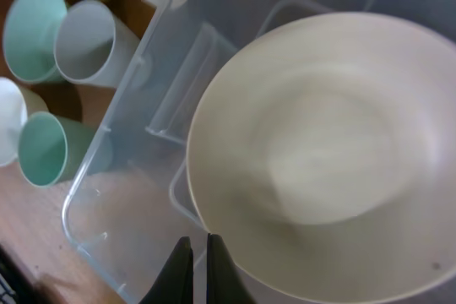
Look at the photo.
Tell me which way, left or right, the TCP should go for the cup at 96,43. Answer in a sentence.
To bring the tool in line with the cup at 96,43, nudge it left.
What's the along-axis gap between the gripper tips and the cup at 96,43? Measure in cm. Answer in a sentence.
Along where the gripper points, the separation between its tips and the cup at 96,43 is 25.0 cm.
